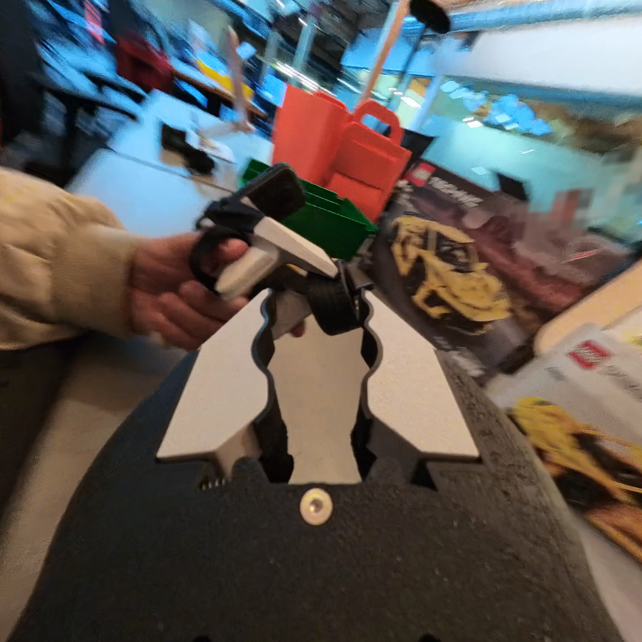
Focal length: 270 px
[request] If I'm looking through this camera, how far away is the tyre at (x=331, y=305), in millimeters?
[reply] I'd say 146 millimeters.
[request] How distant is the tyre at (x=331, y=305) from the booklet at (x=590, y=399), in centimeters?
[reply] Close to 30.9 centimeters.
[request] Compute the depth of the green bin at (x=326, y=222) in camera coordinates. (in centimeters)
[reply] Roughly 57.8 centimeters from the viewpoint.
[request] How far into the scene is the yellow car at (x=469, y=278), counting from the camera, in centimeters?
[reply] Maybe 46.0 centimeters.
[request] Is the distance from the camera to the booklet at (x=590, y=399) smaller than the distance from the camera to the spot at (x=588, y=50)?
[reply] Yes
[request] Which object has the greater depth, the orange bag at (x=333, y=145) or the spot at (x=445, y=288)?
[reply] The orange bag at (x=333, y=145) is farther.
